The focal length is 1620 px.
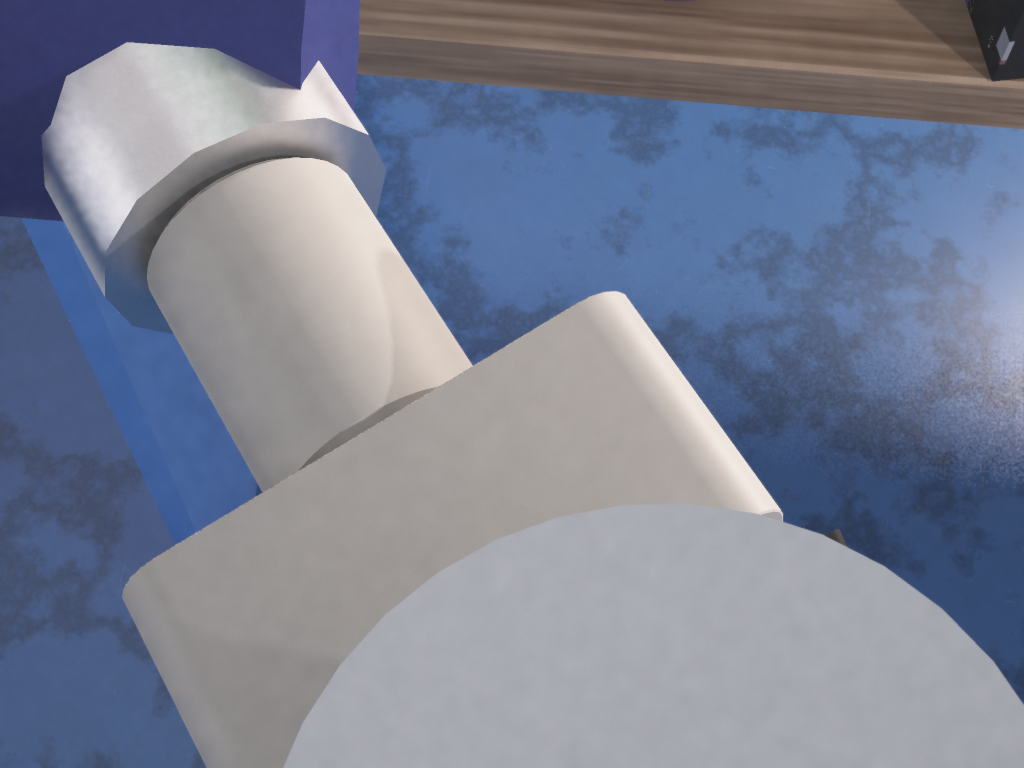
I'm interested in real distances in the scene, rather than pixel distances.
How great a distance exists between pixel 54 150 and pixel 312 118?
0.064 m

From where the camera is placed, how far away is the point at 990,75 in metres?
0.644

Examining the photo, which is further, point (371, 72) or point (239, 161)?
point (371, 72)

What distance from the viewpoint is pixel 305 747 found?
182 mm

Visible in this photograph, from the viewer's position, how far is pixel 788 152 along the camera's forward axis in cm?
153.1

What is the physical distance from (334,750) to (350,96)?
306mm

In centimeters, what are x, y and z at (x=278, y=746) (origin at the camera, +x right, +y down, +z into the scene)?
(-4.5, 7.0, 31.3)

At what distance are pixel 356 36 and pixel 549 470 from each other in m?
0.185

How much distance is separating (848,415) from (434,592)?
1.258 metres

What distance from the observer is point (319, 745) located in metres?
0.181

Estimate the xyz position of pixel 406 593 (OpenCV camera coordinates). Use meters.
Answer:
(-0.021, 0.041, 0.322)

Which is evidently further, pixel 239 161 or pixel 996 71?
pixel 996 71

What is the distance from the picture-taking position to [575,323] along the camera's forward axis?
1.116 ft

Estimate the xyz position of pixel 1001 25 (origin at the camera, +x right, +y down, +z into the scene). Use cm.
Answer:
(18.9, -13.8, 62.7)

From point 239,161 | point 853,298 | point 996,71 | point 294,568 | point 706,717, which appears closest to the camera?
point 706,717

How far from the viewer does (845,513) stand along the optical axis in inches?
53.79

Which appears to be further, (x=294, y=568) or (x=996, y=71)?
(x=996, y=71)

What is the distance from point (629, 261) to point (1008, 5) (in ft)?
2.825

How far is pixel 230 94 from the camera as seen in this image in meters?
0.368

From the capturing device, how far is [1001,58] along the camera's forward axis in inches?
24.84

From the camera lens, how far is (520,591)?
0.608 ft

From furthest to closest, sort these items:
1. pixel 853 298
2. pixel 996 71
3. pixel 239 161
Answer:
pixel 853 298, pixel 996 71, pixel 239 161

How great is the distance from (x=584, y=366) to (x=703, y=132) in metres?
1.238
